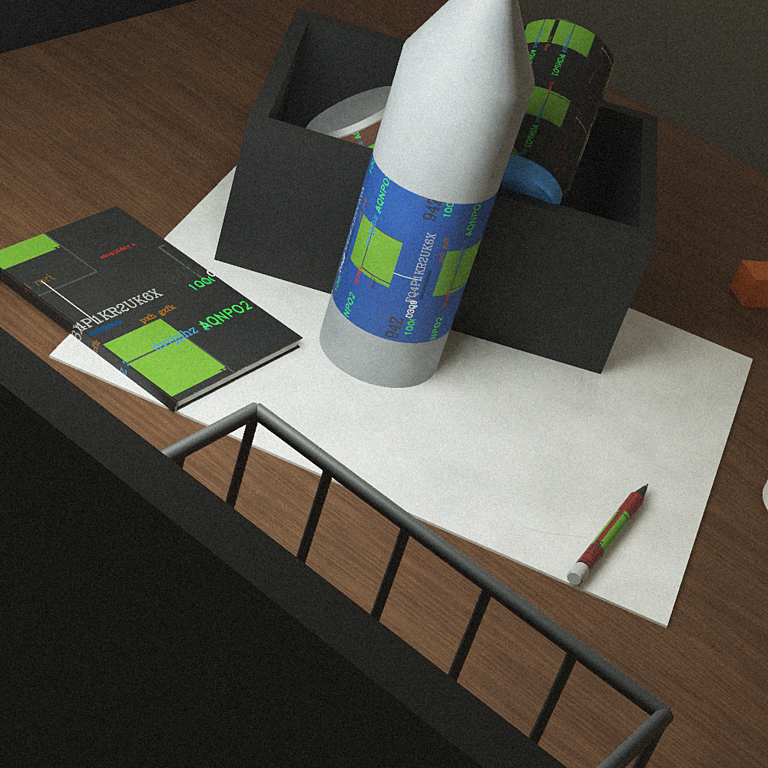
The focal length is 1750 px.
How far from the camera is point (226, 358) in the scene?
1190 mm

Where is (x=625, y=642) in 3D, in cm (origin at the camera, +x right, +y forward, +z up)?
(14.9, 108.4, -16.0)

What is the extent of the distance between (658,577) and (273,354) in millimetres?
304

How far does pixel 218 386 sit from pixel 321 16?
0.366 metres

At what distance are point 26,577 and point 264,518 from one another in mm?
497

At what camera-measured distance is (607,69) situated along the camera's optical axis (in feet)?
4.231

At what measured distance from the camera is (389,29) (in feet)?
5.537

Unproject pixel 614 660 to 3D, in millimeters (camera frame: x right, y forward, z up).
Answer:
(140, 1069, -168)

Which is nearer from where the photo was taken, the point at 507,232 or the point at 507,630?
the point at 507,630

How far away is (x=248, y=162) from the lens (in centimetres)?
124.6

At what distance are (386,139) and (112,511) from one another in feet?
2.046

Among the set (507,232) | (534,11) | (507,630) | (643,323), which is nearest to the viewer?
(507,630)

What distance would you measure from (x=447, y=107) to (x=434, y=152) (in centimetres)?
3.3

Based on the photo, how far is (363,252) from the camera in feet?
3.868

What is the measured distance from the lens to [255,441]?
44.98 inches

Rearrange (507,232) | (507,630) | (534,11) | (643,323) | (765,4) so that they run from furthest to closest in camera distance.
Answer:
(765,4)
(534,11)
(643,323)
(507,232)
(507,630)

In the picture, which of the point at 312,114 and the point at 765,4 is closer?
the point at 312,114

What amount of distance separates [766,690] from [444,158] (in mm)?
389

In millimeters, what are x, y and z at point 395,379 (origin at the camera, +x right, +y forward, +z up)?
(8, 1223, 3)

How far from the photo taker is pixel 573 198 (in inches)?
56.65

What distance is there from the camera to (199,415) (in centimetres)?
115.0

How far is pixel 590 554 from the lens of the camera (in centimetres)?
112.3
